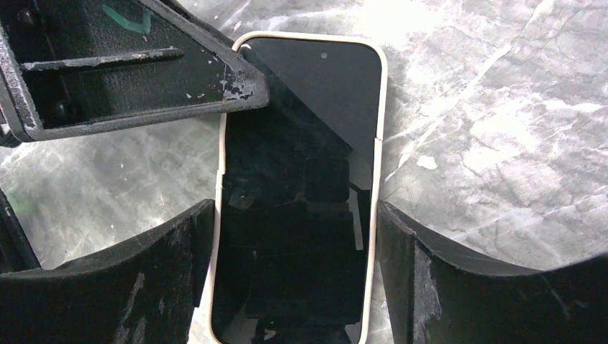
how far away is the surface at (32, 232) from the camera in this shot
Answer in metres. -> 0.260 m
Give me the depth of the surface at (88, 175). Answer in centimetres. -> 24.0 cm
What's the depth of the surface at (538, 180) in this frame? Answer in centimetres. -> 13.0 cm
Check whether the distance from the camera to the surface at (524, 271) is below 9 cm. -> yep
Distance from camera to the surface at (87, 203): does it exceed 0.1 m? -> yep
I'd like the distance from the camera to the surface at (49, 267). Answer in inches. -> 9.7 in
